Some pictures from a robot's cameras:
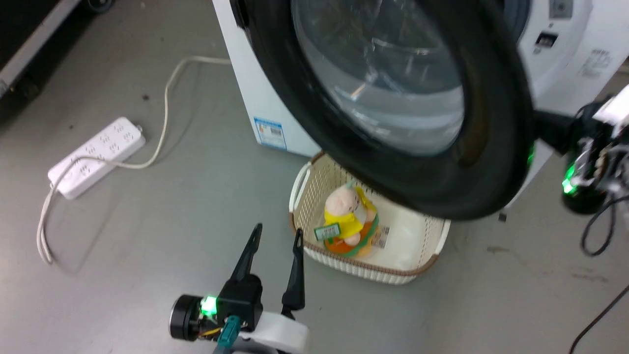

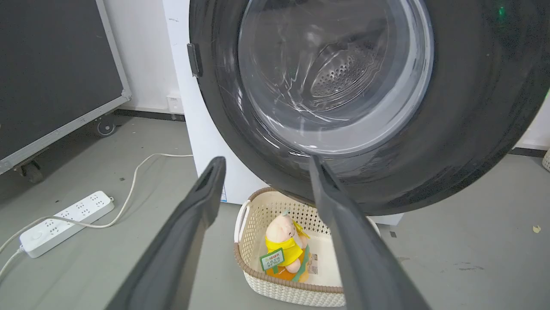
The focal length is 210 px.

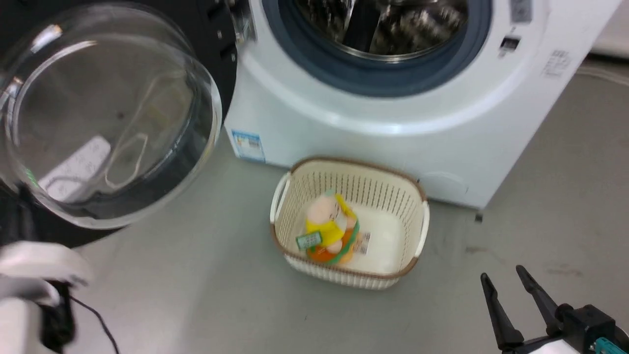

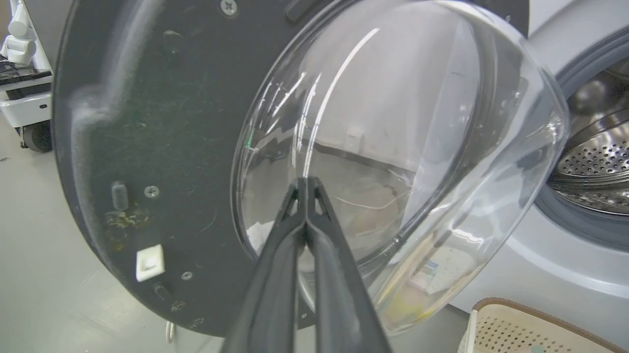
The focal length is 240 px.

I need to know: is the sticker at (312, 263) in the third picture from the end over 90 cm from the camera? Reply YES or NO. NO.
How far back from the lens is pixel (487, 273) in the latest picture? 47.3 cm.
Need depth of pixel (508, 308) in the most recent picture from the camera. 43.2 cm.
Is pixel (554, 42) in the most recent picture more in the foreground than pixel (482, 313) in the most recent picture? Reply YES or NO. YES.
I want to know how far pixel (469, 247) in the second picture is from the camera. 59.2 cm.
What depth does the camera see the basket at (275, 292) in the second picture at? 42.5 cm.
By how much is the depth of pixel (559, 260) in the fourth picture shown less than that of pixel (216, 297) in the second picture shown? 9.4 cm.
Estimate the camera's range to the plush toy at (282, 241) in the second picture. 45.2 cm.
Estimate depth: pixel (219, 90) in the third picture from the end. 43.1 cm.
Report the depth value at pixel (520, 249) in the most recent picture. 41.7 cm.
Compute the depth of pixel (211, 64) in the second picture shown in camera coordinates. 40.6 cm.
